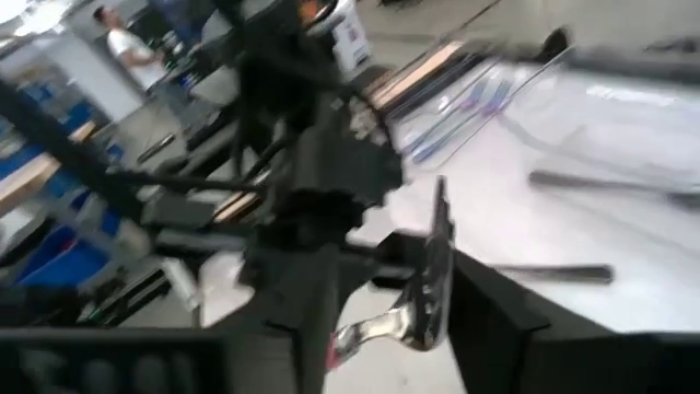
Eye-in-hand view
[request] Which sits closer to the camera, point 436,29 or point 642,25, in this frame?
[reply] point 642,25
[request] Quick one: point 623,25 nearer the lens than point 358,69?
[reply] yes
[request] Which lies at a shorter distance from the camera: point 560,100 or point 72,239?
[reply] point 560,100
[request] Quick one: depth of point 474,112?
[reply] approximately 0.62 meters
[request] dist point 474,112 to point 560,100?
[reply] approximately 0.13 meters
